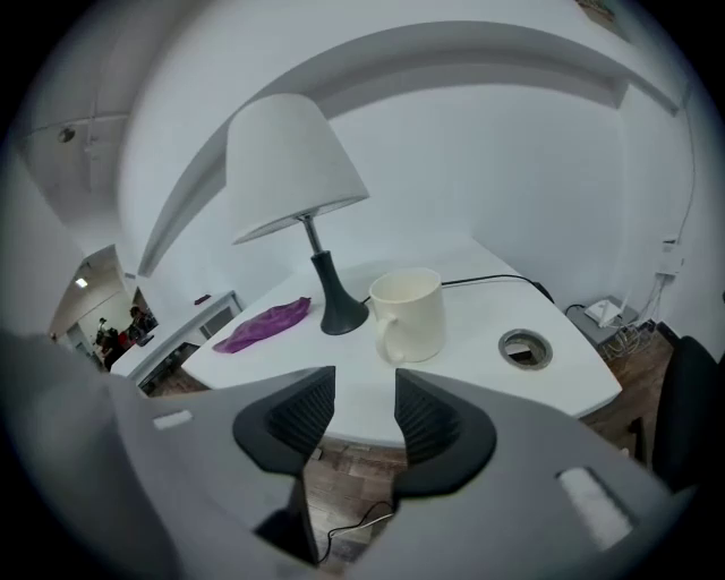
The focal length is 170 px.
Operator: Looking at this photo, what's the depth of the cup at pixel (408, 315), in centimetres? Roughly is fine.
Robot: 16 centimetres
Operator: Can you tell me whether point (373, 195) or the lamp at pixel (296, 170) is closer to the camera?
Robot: the lamp at pixel (296, 170)
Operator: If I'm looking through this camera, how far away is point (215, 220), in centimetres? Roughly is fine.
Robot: 76 centimetres
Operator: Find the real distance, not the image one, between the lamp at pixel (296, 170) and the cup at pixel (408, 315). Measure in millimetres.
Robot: 190 millimetres
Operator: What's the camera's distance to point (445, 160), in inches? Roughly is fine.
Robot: 17 inches
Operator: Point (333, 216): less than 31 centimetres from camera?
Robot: nope
